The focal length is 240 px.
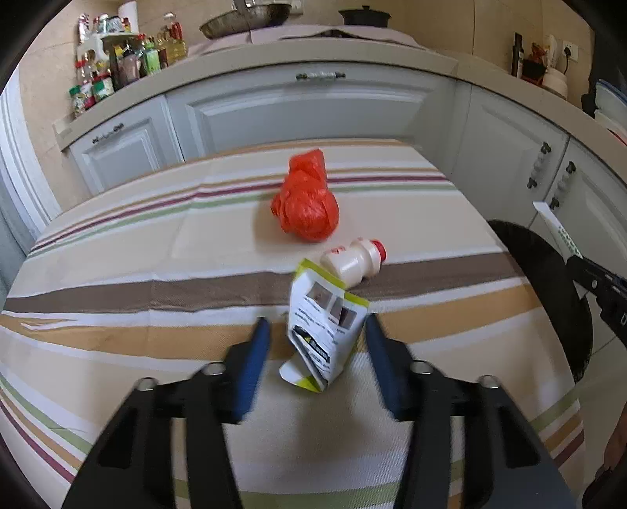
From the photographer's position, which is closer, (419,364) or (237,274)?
(419,364)

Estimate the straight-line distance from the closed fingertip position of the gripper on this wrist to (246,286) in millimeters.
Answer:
56

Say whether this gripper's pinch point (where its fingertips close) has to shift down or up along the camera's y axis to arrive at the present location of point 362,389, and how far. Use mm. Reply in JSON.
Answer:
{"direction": "down", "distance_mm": 30}

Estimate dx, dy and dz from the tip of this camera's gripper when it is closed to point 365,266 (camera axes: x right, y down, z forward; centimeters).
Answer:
(2.9, -3.3, 1.2)

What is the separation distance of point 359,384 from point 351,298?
0.047 meters

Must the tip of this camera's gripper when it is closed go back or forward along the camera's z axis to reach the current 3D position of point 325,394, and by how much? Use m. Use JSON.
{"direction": "back", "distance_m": 0.021}

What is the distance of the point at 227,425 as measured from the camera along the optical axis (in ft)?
0.317

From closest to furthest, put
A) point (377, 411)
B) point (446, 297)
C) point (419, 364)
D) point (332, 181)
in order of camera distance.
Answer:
point (419, 364), point (377, 411), point (446, 297), point (332, 181)

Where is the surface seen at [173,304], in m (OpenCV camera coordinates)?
(-0.101, 0.029, 0.145)

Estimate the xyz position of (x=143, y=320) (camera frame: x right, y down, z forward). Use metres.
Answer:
(-0.124, 0.041, 0.136)

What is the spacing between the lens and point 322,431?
0.316ft

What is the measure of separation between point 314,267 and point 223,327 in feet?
0.225

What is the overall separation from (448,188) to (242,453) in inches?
11.62

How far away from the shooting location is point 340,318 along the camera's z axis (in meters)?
0.113

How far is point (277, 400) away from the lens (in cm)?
10.7

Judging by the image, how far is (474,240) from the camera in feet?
0.580

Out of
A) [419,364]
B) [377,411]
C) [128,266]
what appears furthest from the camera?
[128,266]

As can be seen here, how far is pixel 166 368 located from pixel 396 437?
0.135 meters

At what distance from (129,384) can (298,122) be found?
63.0 cm

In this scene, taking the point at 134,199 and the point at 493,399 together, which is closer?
the point at 493,399

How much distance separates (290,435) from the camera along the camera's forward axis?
95mm

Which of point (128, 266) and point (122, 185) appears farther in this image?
point (122, 185)

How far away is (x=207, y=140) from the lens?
53.2 centimetres

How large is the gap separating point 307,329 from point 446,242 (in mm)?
140

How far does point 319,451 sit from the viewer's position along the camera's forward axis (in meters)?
0.089

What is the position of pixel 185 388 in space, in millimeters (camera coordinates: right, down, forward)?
(-46, 44, 67)

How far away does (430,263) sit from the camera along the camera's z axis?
16.2cm
